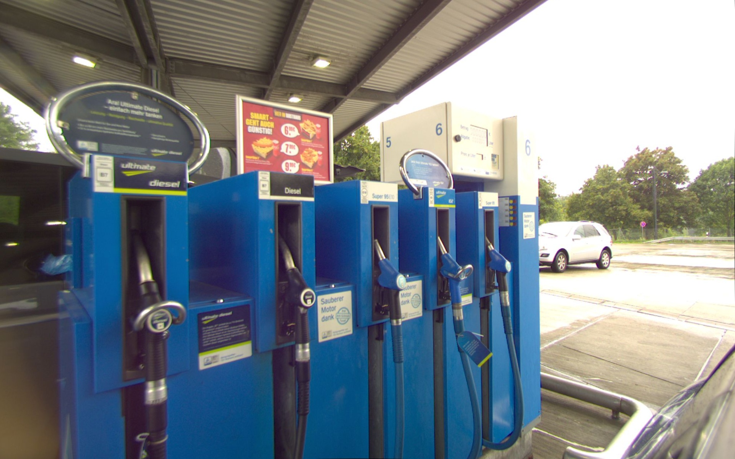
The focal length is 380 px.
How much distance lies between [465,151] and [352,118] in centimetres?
56

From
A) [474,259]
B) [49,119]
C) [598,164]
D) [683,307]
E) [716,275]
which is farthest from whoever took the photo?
[598,164]

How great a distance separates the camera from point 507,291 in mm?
8884

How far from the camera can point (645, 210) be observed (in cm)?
4773

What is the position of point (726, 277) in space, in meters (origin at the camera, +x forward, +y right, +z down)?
(11.68, 11.20, 1.54)

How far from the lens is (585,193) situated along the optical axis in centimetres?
5169

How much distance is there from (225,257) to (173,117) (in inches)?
57.8

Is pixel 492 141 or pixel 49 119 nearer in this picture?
pixel 492 141

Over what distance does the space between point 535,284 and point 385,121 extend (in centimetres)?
889

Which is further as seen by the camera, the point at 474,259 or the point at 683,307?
the point at 474,259

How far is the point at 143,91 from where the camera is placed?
1.00m

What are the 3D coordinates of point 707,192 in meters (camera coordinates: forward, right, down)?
(52.06, 47.21, -4.32)

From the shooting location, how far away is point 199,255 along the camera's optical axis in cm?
227

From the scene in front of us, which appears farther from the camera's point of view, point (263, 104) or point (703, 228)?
point (703, 228)

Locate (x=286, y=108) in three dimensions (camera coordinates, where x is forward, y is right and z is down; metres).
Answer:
(1.34, -0.27, -0.40)

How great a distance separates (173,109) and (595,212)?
5994cm

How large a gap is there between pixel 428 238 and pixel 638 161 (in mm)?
59541

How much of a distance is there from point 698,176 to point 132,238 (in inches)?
2732

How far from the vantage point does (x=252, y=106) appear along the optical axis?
4.83 ft

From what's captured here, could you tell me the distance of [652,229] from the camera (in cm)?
5237

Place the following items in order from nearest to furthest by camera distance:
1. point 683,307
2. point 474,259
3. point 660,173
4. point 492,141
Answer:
point 492,141, point 683,307, point 474,259, point 660,173

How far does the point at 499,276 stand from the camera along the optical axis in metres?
11.2

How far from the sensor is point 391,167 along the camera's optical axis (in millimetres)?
1893
